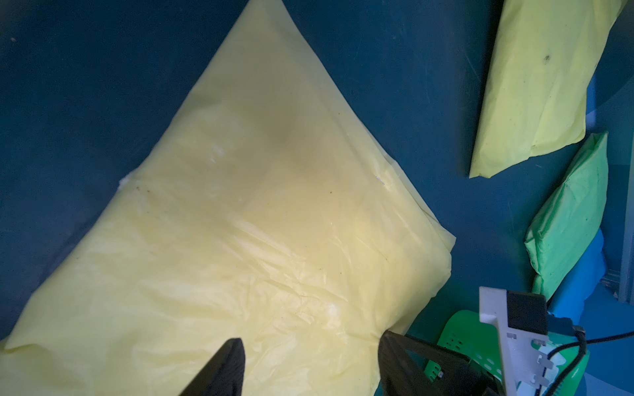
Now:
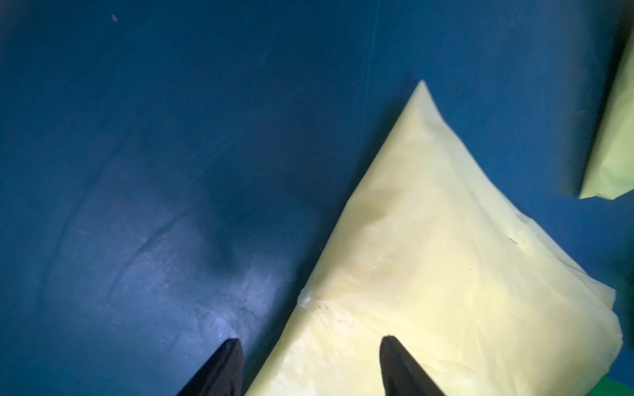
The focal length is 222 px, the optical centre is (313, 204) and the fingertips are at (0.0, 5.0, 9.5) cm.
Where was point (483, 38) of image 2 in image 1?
[370, 49]
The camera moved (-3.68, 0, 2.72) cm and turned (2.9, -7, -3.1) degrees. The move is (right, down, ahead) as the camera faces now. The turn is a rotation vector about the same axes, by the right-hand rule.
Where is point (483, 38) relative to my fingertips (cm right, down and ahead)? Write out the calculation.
Match in image 1: (370, 49)
Lens distortion: small
Corrected for the turn = (370, 49) rotated by (-2.9, 7, 3.1) degrees = (406, 63)
Disparity in x = 406 − 483 = -77 px
Pixels from centre = 406 − 313 = 93 px
Depth = (focal length × move right − pixels from centre × move ahead) ÷ disparity = (222 × (-3.68) − 93 × 2.72) ÷ (-77) = (-816.96 − 252.96) ÷ (-77) = -1069.92 ÷ (-77) = 13.9 cm
Right of the camera ≈ 10.7 cm
Down from the camera ≈ -9.8 cm
From the fingertips = (right, down, depth) − fingertips = (10.7, -9.8, 13.9) − (0.0, 5.0, 9.5) = (10.7, -14.8, 4.4) cm
Is that point where the fingertips would close? no
